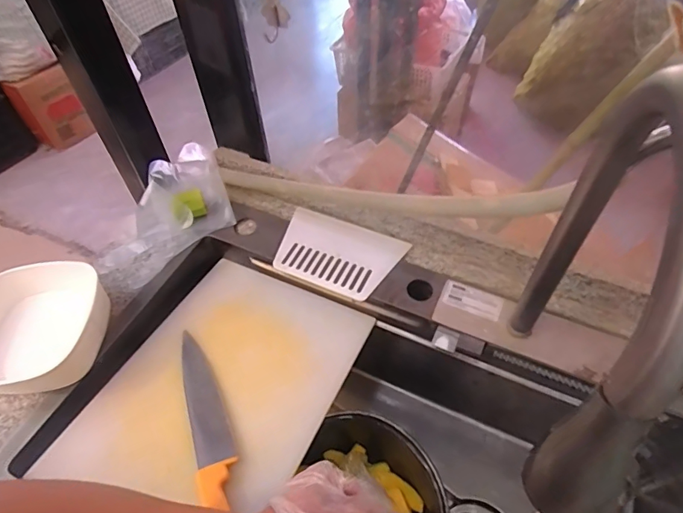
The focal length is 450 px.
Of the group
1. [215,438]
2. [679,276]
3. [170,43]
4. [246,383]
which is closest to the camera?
[679,276]

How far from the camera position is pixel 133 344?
24.31 inches

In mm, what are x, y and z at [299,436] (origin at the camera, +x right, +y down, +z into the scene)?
(-51, 217, 542)

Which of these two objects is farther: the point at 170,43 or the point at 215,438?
the point at 170,43

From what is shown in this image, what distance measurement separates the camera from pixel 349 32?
1627 millimetres

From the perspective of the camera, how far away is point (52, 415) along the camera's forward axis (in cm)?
53.8

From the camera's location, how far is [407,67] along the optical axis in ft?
4.892

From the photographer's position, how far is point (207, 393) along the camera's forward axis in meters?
0.574

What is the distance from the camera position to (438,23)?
4.997ft

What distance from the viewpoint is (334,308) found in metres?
0.690

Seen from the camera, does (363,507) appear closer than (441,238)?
Yes

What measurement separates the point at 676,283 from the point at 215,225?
0.634 meters

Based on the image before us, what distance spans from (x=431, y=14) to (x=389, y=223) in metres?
1.126

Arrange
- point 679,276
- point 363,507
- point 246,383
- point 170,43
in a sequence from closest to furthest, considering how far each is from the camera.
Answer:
point 679,276
point 363,507
point 246,383
point 170,43

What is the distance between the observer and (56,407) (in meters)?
0.543

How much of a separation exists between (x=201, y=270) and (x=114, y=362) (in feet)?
0.628

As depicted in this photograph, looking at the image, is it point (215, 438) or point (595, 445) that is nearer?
point (595, 445)

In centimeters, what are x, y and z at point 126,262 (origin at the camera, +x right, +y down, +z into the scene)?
(-33.2, 1.0, 69.4)

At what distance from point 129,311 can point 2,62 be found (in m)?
1.742

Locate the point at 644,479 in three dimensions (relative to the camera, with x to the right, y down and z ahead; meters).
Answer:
(0.429, 0.315, 0.635)

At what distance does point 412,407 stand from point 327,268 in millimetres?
300

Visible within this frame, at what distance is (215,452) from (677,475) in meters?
0.581

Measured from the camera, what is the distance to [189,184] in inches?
30.02
